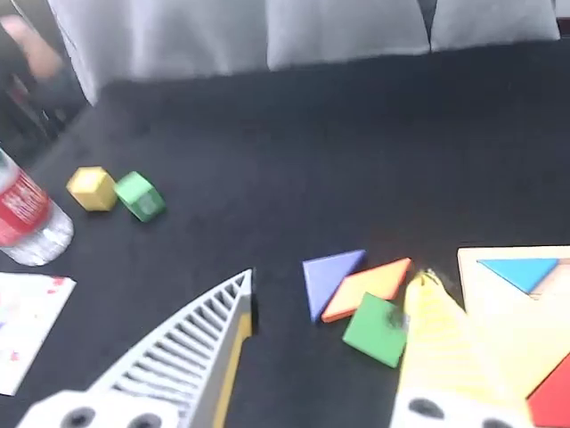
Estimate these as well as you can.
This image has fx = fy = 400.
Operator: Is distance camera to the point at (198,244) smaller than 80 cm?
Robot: Yes
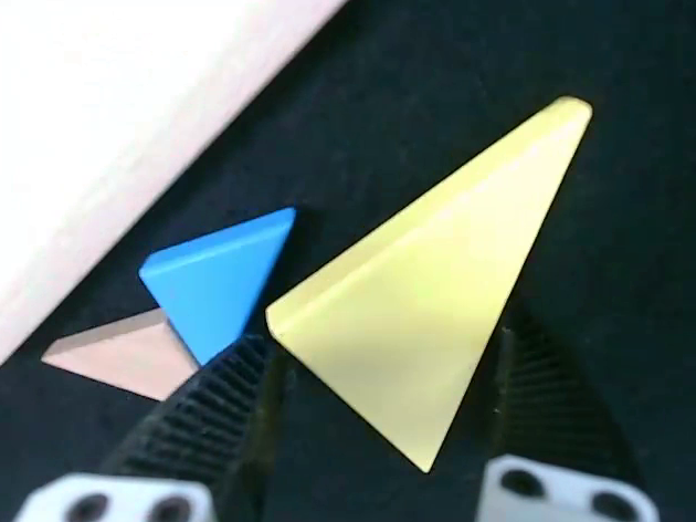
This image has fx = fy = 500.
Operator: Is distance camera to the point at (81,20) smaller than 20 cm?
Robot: Yes
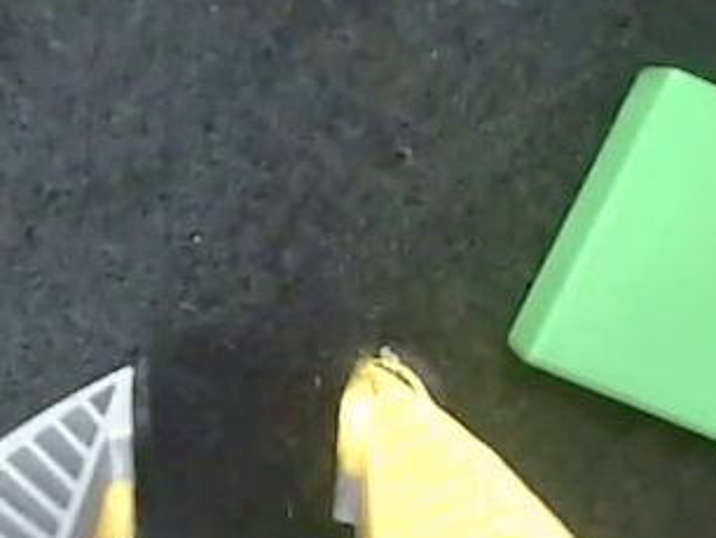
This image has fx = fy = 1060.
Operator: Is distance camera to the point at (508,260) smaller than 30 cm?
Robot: Yes
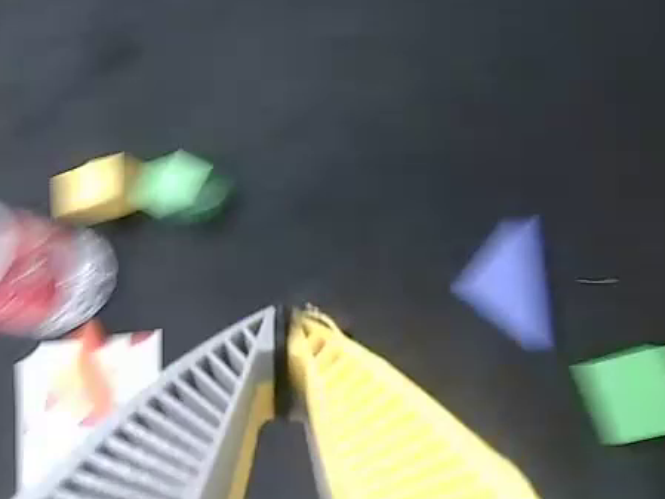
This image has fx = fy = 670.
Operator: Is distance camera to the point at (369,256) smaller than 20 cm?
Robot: No
